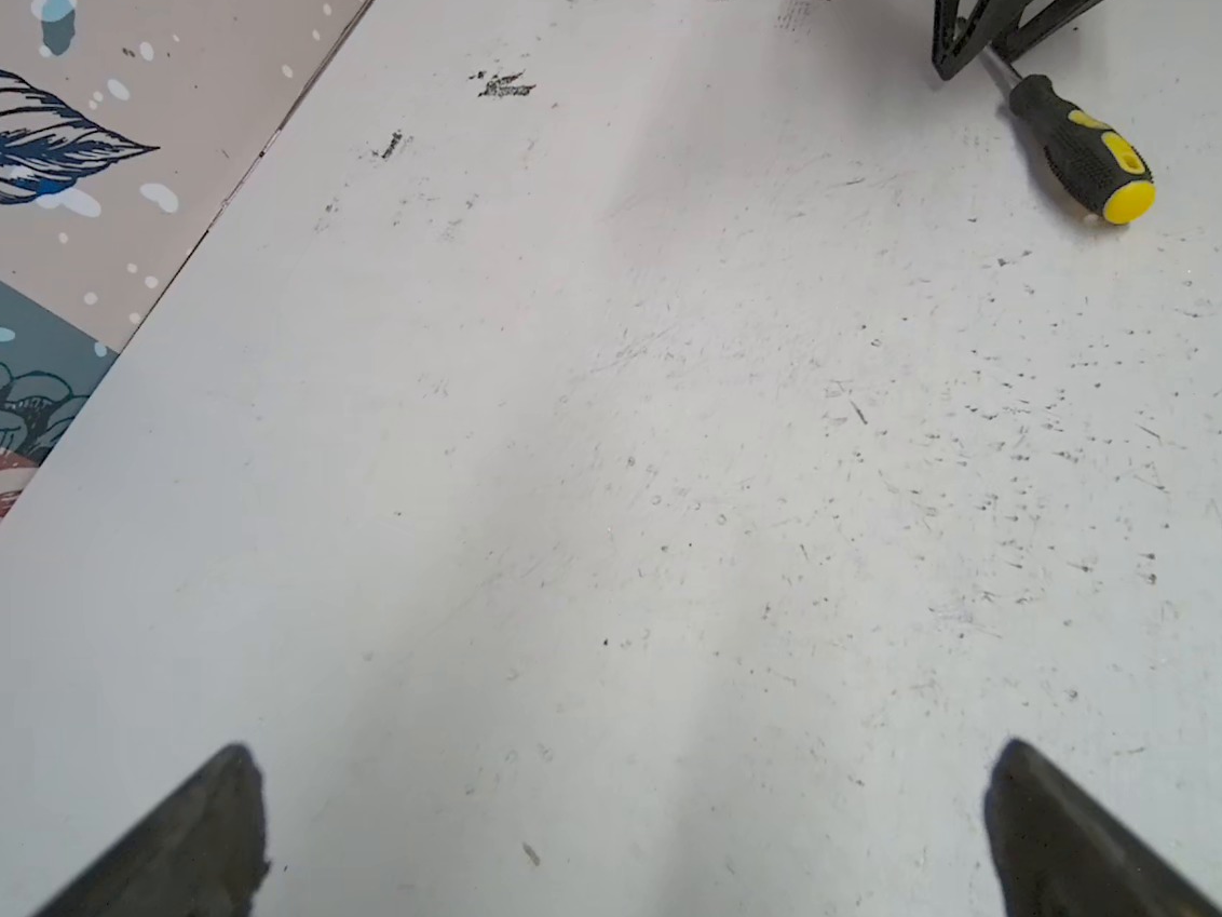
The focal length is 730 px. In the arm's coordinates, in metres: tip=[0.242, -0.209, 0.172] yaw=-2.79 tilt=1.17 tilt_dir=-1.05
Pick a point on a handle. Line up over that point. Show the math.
Handle: at (1100, 169)
Going straight down, the gripper lands at: (818, 887)
Offset right in the picture ≈ 0.152 m
Offset up in the picture ≈ 0.212 m
Picture right, in the arm's axes = (cos(yaw), sin(yaw)) = (cos(-2.79), sin(-2.79)) = (-0.939, -0.344)
Picture up, in the arm's axes = (-sin(yaw), cos(yaw)) = (0.344, -0.939)
Move = offset right × picture right + offset up × picture up = 0.152 × (-0.939, -0.344) + 0.212 × (0.344, -0.939) = (-0.070, -0.251) m
Target = tip + move = (0.242, -0.209) + (-0.070, -0.251) = (0.172, -0.460) m
Distance to move = √((-0.070)² + (-0.251)²) = 0.261 m
Lined up before the move (within 0.02 m)? 0.261 ≥ 0.02, so no
